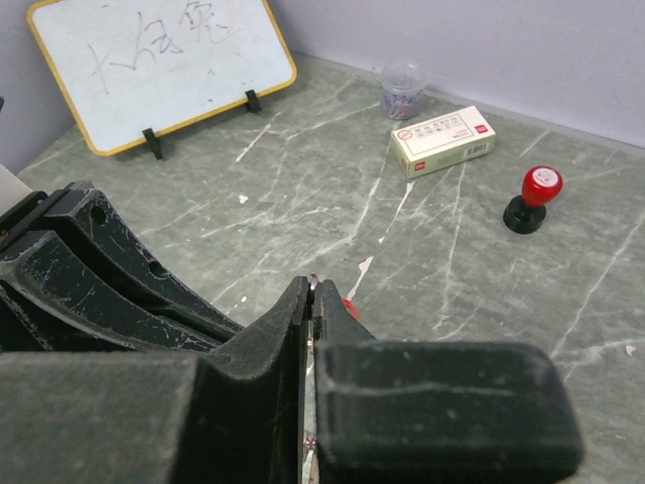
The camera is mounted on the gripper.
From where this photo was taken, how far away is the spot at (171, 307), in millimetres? ~169 millimetres.
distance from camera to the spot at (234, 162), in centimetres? ~53.0 centimetres.
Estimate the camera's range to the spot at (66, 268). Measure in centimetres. ~13.6 centimetres.
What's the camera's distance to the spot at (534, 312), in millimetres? ~394 millimetres.
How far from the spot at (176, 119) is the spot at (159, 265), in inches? ~16.6 inches.
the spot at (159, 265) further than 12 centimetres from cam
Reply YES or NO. YES.
